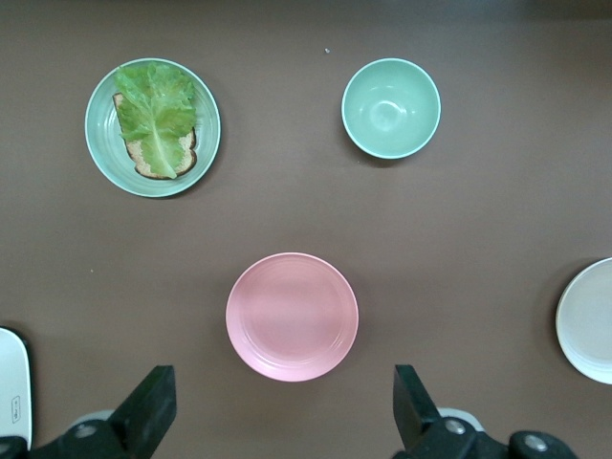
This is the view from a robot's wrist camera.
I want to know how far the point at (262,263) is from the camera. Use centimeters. about 55.6 cm
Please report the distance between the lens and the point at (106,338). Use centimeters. about 58.3 cm
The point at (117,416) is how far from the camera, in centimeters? about 11.6 cm
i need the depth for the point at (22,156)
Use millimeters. about 564 mm
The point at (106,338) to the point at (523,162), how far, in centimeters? about 69.9 cm
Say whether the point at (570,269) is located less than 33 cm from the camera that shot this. nope
